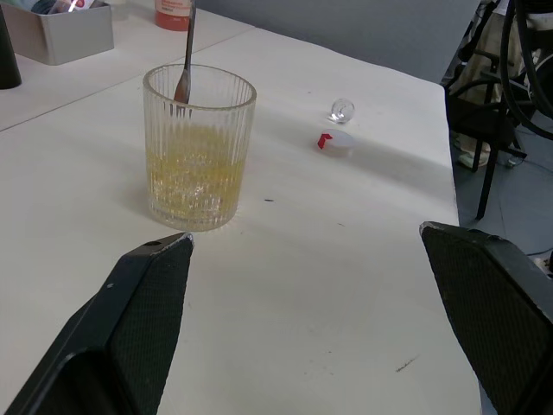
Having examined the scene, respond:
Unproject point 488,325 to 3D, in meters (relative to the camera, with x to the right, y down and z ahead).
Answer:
(0.045, 0.025, 0.071)

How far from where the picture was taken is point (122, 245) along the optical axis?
0.225m

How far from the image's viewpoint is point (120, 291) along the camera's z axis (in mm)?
66

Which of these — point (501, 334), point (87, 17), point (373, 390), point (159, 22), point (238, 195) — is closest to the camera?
point (501, 334)

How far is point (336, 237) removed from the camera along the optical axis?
0.886ft

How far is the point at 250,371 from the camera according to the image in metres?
0.175

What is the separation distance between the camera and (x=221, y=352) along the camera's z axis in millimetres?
180

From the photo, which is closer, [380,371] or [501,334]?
[501,334]

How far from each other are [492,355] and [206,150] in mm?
179

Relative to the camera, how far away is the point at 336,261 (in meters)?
0.249

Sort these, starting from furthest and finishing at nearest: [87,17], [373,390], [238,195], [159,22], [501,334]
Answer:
1. [159,22]
2. [87,17]
3. [238,195]
4. [373,390]
5. [501,334]

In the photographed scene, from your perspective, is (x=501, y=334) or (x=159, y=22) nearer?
(x=501, y=334)

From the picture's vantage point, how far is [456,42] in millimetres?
658

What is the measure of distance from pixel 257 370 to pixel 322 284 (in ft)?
0.245

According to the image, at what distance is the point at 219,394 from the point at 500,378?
0.132 m

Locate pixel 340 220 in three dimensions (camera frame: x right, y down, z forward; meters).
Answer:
(0.053, 0.010, 0.288)

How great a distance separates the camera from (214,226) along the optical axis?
251mm

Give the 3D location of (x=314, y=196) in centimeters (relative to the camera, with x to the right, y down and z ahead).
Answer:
(3.4, -1.0, 30.7)

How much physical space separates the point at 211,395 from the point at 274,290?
0.074 metres

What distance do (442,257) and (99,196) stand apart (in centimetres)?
24.3

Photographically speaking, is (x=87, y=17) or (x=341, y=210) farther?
(x=87, y=17)

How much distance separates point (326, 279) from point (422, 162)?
0.786 ft

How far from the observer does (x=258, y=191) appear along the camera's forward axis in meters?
0.297
